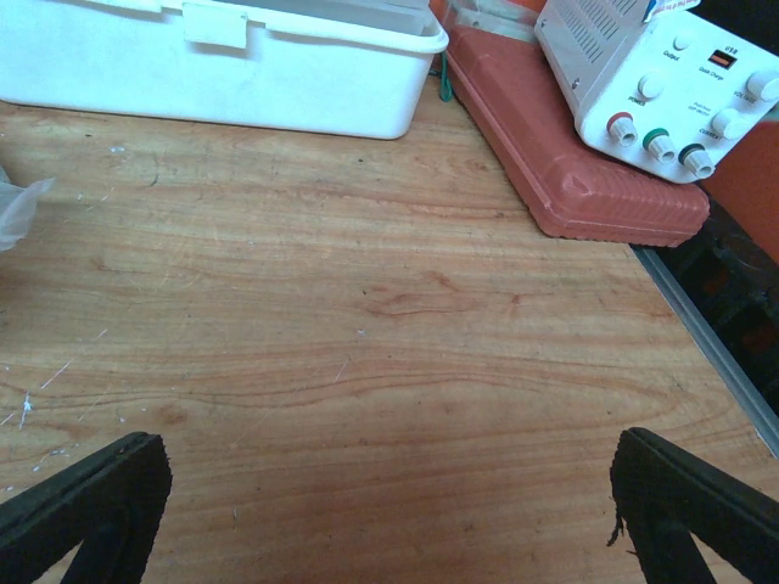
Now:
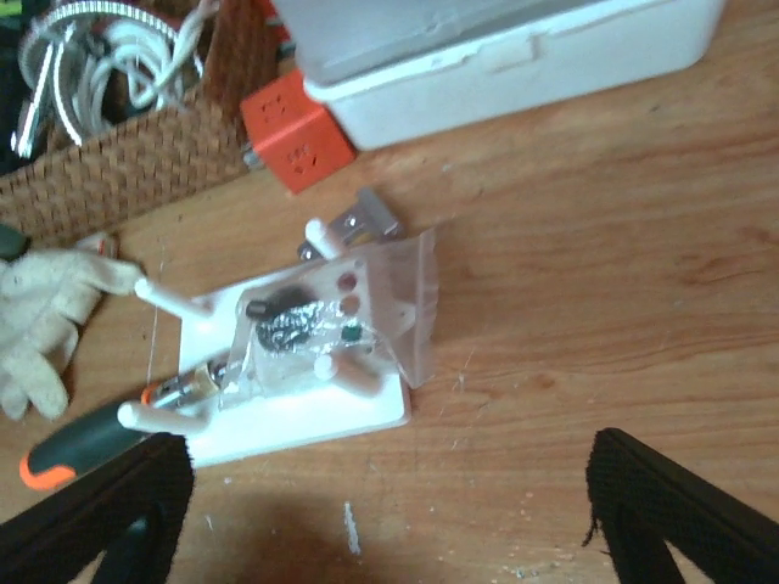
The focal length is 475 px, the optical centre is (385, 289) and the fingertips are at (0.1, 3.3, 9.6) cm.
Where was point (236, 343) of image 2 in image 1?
out of view
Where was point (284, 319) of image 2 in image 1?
out of view
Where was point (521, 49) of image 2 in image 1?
[234, 30]
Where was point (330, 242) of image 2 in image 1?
out of view
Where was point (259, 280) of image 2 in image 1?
out of view
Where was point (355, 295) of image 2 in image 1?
out of view
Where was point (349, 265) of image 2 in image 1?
out of view
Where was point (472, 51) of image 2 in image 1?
[176, 6]
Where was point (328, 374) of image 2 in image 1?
out of view
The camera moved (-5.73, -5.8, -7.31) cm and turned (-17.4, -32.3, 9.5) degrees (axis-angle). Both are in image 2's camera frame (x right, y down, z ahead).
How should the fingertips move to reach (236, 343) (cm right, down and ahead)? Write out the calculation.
Match in image 1: out of view, so can't triangulate
Depth by eye ≈ 29.3 cm
Right of the camera = (x - centre x) × depth / focal length = (236 - 385) × 29.3 / 475 = -9.2 cm
Down from the camera = (y - centre y) × depth / focal length = (343 - 289) × 29.3 / 475 = 3.3 cm
Offset = (right, down, depth) - fingertips = (-9.2, 3.3, 29.3) - (0.1, 3.3, 9.6) = (-9.3, 0.0, 19.7) cm
Would the fingertips close on that exact spot? no
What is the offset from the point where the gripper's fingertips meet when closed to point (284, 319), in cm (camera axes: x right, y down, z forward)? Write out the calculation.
Match in image 1: out of view, so can't triangulate
Depth by eye ≈ 26.3 cm
Right of the camera = (x - centre x) × depth / focal length = (284 - 385) × 26.3 / 475 = -5.6 cm
Down from the camera = (y - centre y) × depth / focal length = (319 - 289) × 26.3 / 475 = 1.7 cm
Offset = (right, down, depth) - fingertips = (-5.6, 1.7, 26.3) - (0.1, 3.3, 9.6) = (-5.7, -1.6, 16.7) cm
Would the fingertips close on that exact spot? no
